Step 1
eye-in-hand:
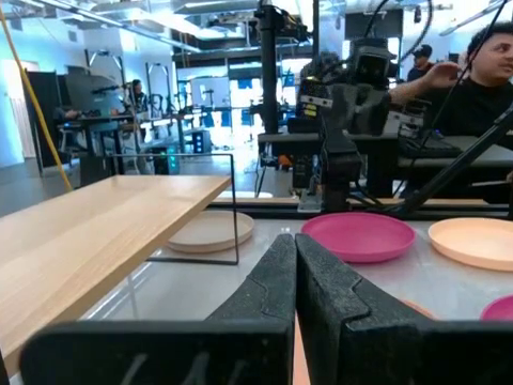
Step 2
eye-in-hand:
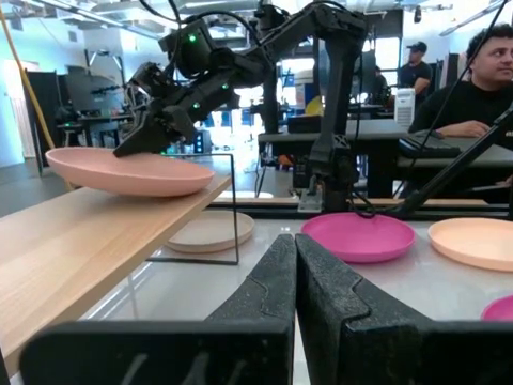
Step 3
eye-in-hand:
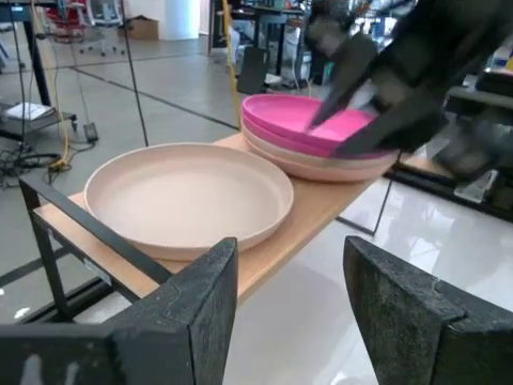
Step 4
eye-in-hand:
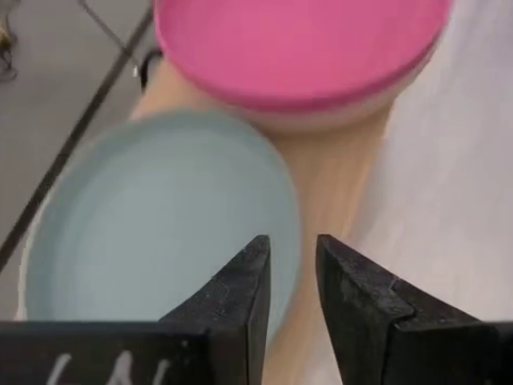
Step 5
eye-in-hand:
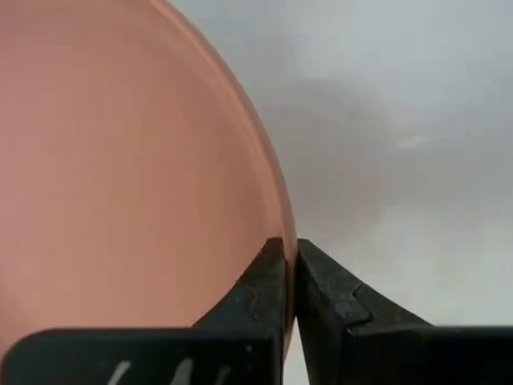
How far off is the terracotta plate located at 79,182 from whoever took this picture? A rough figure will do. 6 inches
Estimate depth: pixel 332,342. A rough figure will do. 3 inches
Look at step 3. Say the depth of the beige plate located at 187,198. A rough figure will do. 13 inches
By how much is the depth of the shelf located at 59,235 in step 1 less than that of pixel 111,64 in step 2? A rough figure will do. 174 inches
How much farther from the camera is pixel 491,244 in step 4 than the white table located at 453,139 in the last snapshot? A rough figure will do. 6 inches
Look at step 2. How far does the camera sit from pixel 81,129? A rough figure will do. 148 inches
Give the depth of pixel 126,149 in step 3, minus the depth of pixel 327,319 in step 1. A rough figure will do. 101 inches
